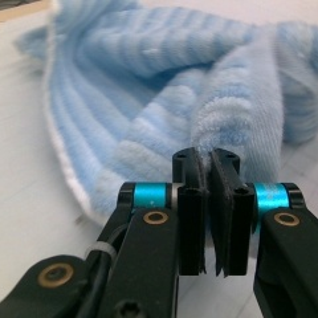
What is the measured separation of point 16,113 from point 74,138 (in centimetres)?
5.8

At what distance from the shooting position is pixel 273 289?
7.0cm

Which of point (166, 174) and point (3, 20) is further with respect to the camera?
point (3, 20)

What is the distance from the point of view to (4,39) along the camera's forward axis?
0.936 feet

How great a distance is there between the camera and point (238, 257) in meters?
0.080

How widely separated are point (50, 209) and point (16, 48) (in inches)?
7.41

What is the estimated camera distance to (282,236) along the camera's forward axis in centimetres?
6.4

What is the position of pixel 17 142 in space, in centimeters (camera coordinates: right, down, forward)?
(-9.2, -1.1, 19.3)

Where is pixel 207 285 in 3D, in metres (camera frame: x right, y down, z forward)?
(0.023, 0.061, 0.136)

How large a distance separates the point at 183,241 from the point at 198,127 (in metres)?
0.057

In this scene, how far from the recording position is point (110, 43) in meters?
0.219

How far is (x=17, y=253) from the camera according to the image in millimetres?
143

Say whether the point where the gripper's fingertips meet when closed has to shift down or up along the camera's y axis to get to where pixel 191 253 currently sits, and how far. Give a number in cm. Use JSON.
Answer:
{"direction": "down", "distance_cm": 2.0}

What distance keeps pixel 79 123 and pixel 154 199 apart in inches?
5.03

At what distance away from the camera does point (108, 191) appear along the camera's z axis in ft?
0.477

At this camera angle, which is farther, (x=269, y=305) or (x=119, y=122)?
(x=119, y=122)

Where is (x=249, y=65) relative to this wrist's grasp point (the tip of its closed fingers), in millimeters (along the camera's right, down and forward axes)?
(31, -56, 33)

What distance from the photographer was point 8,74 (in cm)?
24.5

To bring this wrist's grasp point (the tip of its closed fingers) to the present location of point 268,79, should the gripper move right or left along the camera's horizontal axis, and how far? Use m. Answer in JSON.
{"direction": "right", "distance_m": 0.037}

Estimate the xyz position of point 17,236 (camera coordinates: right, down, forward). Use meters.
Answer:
(-0.071, 0.039, 0.149)

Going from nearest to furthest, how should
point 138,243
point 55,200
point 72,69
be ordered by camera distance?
point 138,243, point 55,200, point 72,69

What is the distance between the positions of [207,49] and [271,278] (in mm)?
147

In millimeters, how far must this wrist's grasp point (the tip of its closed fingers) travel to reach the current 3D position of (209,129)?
22

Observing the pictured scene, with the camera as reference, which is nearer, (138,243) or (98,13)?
(138,243)

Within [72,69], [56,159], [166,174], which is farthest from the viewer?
[72,69]

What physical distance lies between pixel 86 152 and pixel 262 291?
13.4cm

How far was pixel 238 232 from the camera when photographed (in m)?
0.078
